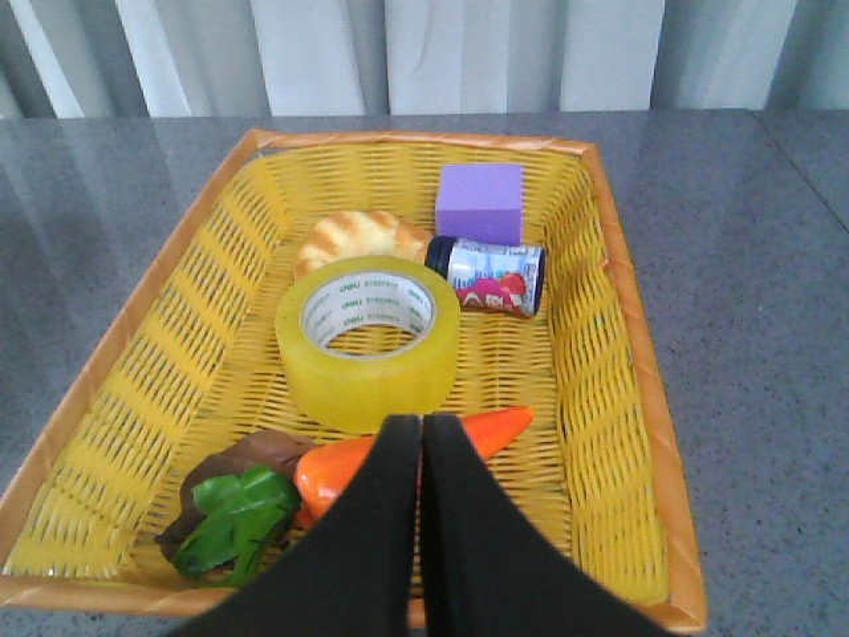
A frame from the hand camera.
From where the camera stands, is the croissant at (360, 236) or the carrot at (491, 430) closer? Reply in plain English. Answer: The carrot, it seems.
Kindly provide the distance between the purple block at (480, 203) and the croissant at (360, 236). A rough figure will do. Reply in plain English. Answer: Roughly 9 centimeters in a straight line.
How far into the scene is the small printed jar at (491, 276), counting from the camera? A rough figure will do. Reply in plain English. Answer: Depth: 42 centimeters.
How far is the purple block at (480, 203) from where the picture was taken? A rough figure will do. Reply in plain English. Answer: Its depth is about 45 centimeters.
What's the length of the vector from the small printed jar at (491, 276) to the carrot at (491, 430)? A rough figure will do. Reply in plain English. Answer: Roughly 11 centimeters.
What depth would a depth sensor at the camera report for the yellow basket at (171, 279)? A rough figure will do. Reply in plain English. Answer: Estimated at 39 centimeters.
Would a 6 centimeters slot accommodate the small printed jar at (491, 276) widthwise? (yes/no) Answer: yes
